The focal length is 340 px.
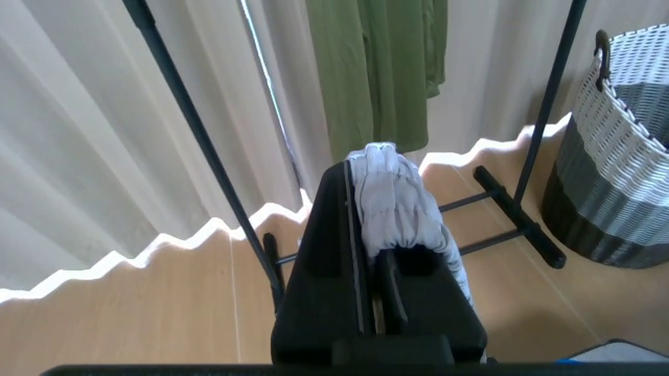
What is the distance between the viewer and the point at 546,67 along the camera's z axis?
1.06m

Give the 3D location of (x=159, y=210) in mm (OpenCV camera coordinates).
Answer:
(-529, 71, 1062)

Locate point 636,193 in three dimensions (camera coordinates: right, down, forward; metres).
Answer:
(0.586, 0.012, 0.656)

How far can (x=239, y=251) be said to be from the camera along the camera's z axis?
1127mm

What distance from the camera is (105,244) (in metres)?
1.11

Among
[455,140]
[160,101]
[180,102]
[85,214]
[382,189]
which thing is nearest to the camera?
[382,189]

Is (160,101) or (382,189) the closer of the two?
(382,189)

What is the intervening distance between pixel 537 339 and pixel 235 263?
0.84 metres

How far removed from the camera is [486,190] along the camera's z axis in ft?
3.65

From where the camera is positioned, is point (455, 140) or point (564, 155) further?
point (455, 140)

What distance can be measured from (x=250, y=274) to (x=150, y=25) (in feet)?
2.51

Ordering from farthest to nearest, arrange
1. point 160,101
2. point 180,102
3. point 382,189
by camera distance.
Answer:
point 160,101, point 180,102, point 382,189

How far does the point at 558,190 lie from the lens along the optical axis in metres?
0.91

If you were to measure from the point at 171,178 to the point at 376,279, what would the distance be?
1036mm

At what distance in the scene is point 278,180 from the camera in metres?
1.09

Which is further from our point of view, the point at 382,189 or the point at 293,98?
the point at 293,98

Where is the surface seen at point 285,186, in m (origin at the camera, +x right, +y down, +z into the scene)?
(-0.143, -0.004, 1.101)

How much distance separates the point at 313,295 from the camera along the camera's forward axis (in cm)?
7.8

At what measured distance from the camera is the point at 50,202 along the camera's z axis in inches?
37.49

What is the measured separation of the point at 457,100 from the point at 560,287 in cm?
59.5

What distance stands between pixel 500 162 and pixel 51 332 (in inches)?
60.48

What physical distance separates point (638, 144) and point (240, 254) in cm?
102.2

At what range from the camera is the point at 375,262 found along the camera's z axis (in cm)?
9.0
